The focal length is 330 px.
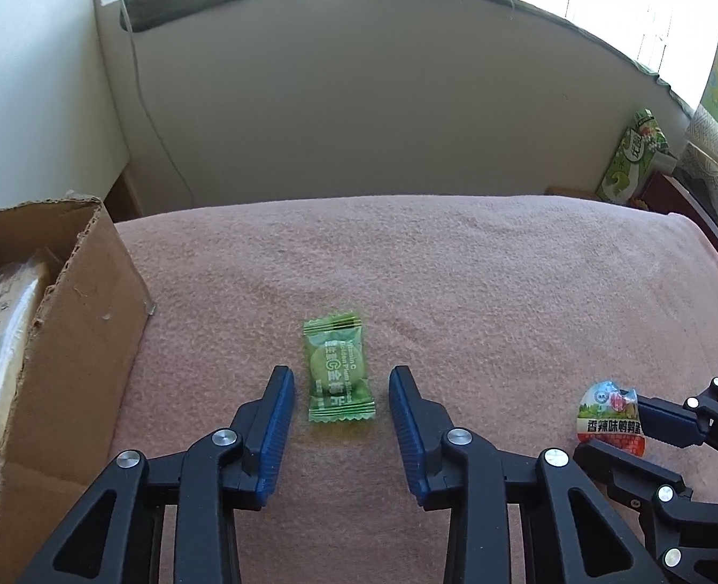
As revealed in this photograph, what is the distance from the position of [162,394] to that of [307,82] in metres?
0.510

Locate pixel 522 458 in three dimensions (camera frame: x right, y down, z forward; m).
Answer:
(0.043, 0.043, 0.071)

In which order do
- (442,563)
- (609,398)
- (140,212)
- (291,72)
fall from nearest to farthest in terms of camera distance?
(442,563), (609,398), (291,72), (140,212)

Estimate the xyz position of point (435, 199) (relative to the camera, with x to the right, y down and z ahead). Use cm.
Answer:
(5.2, -6.2, 21.2)

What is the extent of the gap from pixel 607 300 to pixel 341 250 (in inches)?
6.81

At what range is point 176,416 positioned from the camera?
4.35 inches

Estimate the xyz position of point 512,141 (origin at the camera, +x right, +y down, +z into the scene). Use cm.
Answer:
(34.0, -32.6, 61.0)

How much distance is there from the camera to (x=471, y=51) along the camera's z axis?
0.445m

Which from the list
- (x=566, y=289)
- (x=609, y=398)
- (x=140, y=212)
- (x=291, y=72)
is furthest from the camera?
(x=140, y=212)

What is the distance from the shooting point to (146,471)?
60mm

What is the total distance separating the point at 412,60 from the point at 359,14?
0.121 metres

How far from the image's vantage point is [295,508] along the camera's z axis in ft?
0.315

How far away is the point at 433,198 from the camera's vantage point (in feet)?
0.695

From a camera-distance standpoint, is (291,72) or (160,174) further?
(160,174)

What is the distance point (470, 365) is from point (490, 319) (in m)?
0.029

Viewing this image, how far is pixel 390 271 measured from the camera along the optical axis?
167 mm

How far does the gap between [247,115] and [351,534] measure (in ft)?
1.861

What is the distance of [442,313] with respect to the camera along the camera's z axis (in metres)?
0.153

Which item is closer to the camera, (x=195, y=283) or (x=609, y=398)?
(x=609, y=398)

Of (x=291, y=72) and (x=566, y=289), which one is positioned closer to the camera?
(x=566, y=289)

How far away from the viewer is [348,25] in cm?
38.9

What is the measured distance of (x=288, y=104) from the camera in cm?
47.4

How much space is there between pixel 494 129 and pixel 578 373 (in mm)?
606
